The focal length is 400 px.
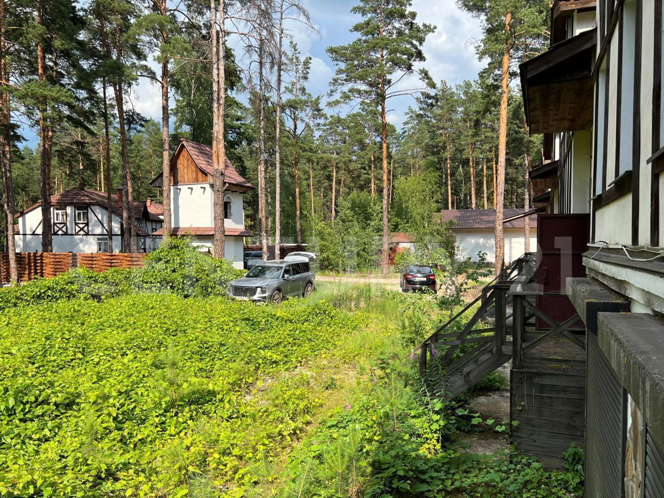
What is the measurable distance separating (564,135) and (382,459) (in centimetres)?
905

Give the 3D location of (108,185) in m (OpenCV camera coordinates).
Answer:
(-16.55, -4.69, 29.26)

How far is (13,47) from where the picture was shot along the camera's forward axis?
20276mm

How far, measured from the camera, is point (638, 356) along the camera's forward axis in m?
1.36

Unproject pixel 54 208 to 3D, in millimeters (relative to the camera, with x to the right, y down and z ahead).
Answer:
(-22929, -3315, 32548)

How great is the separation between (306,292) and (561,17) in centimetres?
1287

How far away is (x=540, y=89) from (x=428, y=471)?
5.44 m

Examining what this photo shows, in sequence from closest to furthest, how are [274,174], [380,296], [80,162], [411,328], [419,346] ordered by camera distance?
[419,346] < [411,328] < [380,296] < [80,162] < [274,174]

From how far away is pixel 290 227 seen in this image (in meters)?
50.3

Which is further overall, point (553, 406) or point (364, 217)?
point (364, 217)

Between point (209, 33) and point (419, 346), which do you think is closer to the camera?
point (419, 346)

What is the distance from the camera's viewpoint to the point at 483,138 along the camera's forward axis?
45324mm

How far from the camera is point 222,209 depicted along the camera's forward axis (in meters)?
19.3

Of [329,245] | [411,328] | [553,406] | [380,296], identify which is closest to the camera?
[553,406]

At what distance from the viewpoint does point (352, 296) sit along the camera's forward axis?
1538 centimetres

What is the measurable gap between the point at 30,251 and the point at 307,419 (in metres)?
37.1

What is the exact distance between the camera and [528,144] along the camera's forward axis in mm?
33464

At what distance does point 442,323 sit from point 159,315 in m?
7.81

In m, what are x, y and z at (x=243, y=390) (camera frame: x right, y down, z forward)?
(-1.62, 2.59, 7.28)

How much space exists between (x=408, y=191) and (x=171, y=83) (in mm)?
28395

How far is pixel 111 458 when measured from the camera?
4582 mm

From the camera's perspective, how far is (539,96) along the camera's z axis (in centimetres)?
611

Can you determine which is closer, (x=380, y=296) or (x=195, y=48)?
(x=380, y=296)
